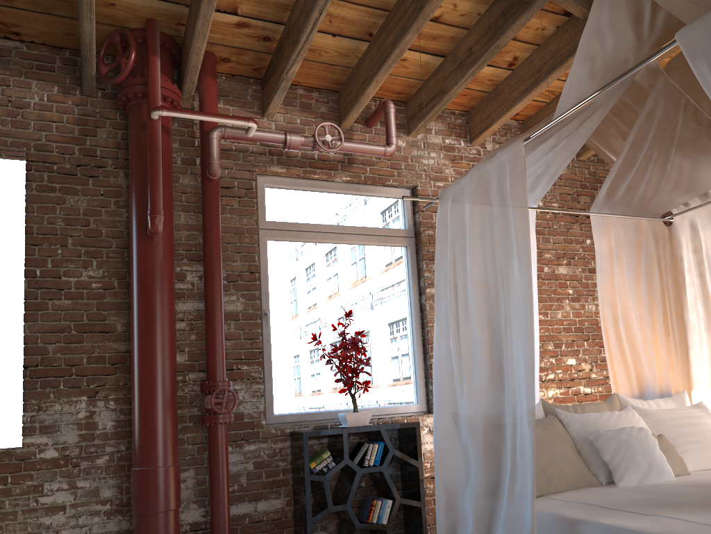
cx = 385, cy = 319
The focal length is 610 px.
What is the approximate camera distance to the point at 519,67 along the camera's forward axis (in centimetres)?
455

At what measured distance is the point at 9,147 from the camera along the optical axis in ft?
12.3

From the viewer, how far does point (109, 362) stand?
12.4 feet

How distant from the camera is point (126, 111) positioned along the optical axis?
3884 mm

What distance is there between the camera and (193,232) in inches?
162

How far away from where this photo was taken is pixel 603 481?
3.11 meters

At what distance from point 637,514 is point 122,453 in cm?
291

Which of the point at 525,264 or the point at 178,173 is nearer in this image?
the point at 525,264

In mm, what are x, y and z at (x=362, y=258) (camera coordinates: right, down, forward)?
(-180, -473, 4700)

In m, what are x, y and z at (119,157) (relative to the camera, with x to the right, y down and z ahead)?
(-1.73, -1.05, 3.98)

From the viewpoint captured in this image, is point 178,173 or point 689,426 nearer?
point 689,426

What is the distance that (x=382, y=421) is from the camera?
176 inches

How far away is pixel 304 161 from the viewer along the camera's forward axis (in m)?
4.51

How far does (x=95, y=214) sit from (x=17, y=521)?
73.3 inches

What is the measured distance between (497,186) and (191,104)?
8.09 feet

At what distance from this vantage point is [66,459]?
11.8 feet

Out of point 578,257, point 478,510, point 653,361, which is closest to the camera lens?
point 478,510

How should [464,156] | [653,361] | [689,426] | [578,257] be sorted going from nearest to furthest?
[689,426]
[653,361]
[464,156]
[578,257]

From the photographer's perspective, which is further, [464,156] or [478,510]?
[464,156]

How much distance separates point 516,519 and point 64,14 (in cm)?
376

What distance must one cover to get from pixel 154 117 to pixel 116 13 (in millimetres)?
673

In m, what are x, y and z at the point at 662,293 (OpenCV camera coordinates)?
(1.84, -0.18, 4.09)

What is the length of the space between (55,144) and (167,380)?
166 centimetres
